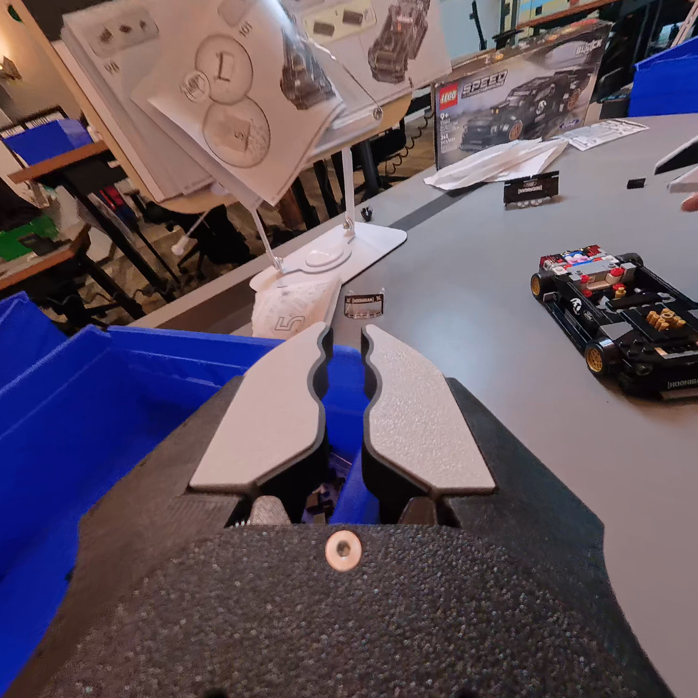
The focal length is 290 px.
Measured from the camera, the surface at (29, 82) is 3491 millimetres away.
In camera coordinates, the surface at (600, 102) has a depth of 641 millimetres.
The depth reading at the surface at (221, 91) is 254 millimetres.
